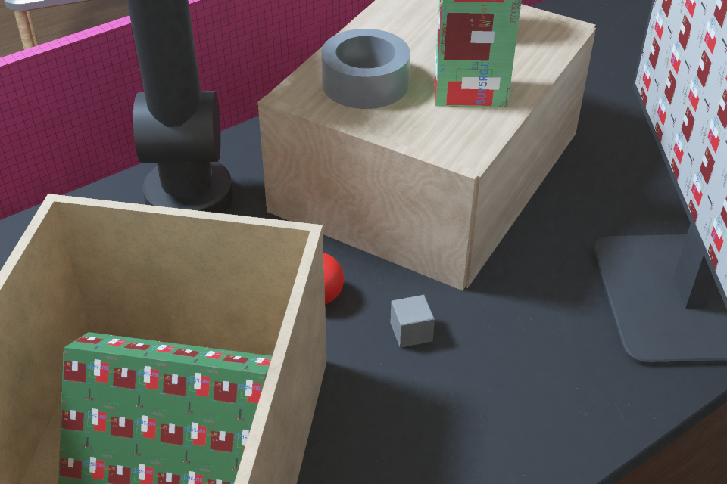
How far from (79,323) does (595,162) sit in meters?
0.77

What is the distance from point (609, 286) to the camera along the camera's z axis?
1.24 m

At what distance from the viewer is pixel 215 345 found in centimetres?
115.9

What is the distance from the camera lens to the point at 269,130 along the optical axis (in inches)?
49.35

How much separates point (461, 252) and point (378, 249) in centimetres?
12.8

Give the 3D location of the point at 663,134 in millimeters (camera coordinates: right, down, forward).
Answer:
(386, -138, 1250)

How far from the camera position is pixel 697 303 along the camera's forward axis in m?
1.21

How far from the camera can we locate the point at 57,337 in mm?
1087

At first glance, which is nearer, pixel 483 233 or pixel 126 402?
pixel 126 402

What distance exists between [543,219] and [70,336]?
64.6cm

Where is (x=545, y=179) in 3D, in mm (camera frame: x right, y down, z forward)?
(264, -91, 1414)

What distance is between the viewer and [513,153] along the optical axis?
1218mm

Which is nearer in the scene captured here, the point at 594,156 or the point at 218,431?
the point at 218,431

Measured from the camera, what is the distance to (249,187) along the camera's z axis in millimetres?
1396

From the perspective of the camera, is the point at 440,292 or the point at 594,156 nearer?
the point at 440,292

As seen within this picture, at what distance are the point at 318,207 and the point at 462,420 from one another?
36.0cm

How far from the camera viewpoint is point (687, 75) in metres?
1.16
